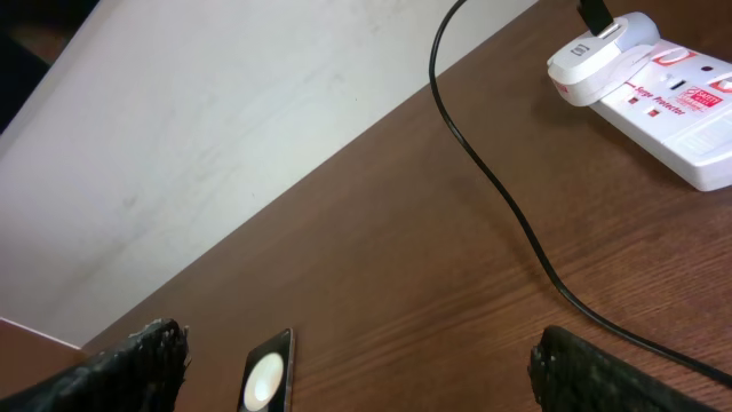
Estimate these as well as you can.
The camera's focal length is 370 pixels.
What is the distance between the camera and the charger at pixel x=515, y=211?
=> The distance from the camera to the charger at pixel x=515, y=211 is 11.1 in.
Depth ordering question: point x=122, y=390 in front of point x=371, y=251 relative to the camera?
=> Yes
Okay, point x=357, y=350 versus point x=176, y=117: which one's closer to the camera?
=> Of the two, point x=357, y=350 and point x=176, y=117, the one nearest the camera is point x=357, y=350.
